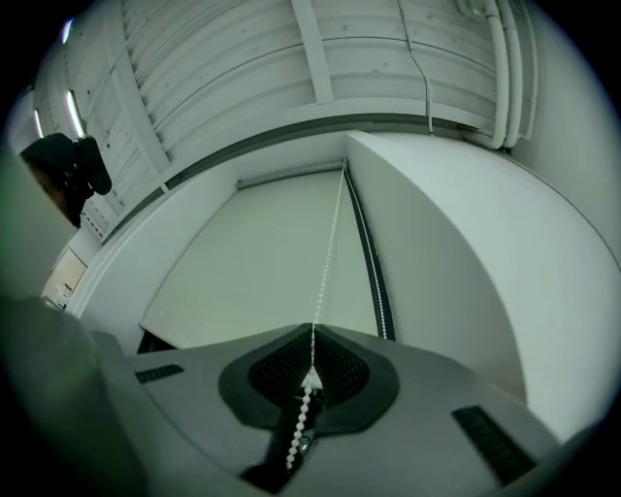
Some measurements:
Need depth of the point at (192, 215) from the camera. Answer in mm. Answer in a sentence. Looking through the camera, the point at (192, 215) is about 631 mm away.
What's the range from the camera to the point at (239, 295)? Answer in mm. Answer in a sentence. Seen from the camera, the point at (239, 295) lies at a depth of 373 mm.
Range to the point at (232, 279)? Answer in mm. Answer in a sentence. Looking through the camera, the point at (232, 279) is about 418 mm away.
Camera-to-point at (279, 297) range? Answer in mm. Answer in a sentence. Seen from the camera, the point at (279, 297) lies at a depth of 350 mm.
